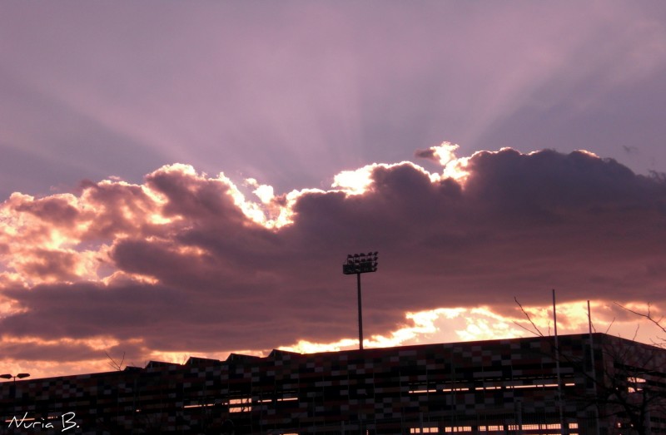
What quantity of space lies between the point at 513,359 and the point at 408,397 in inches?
371

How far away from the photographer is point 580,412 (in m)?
48.0

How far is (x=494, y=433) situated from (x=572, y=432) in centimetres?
364

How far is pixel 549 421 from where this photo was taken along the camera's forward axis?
162ft

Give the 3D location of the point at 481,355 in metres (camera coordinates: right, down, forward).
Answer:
(11.69, 10.87, 64.62)

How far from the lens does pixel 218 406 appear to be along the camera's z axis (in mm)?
72625

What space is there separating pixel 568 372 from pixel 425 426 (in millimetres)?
16968

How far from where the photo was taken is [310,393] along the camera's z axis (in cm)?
7194

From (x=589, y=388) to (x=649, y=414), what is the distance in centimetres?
885

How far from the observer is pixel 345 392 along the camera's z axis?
70.3 meters

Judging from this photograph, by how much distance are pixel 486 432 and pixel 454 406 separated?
99.7ft

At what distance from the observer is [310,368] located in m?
72.7

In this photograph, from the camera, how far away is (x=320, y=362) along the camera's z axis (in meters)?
72.6

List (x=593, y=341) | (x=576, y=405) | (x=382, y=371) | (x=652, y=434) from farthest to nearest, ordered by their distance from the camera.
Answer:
(x=382, y=371) → (x=593, y=341) → (x=652, y=434) → (x=576, y=405)

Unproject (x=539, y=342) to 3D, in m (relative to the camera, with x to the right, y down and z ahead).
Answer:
(15.79, 9.53, 62.69)

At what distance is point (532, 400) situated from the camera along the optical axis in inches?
2429

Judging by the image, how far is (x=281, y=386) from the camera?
7331 cm

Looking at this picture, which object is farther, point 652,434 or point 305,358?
point 305,358

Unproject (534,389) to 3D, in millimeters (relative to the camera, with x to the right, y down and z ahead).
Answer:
(15258, 13079, 62344)

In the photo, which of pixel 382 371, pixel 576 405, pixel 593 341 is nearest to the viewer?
pixel 576 405

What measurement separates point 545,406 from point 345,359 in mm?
43861

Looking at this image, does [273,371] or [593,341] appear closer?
[593,341]

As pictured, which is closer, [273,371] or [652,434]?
[652,434]
